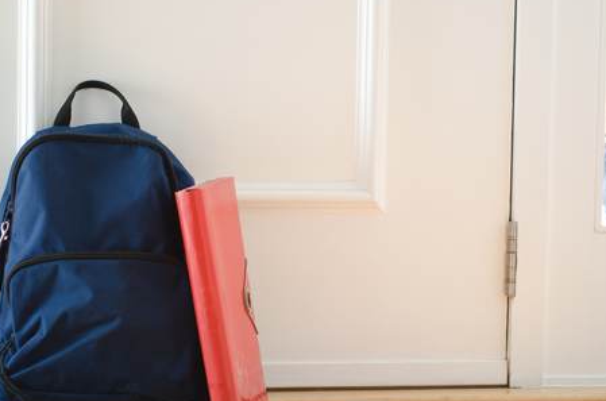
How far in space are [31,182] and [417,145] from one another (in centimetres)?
65

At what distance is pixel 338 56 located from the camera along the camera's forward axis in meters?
2.13

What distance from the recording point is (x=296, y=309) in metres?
2.12

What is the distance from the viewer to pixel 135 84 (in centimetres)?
205

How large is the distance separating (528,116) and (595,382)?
0.46 meters

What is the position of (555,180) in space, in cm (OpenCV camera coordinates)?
(42, -3, 223)

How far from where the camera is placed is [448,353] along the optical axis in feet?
7.17

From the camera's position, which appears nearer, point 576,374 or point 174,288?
point 174,288

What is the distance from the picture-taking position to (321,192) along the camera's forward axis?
2.11 m

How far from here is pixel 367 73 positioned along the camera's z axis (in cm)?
213

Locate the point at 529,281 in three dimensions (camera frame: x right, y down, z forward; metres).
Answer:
(0.38, 0.14, 2.21)

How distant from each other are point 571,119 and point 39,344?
972 millimetres

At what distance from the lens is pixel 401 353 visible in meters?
2.17

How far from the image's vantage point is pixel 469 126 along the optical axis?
7.18ft

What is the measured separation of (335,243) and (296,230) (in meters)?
0.07

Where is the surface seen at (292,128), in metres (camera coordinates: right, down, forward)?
(-0.02, -0.11, 2.11)

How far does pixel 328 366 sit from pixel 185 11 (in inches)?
24.1

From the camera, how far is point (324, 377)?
213cm

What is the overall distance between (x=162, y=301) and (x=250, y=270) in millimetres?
268
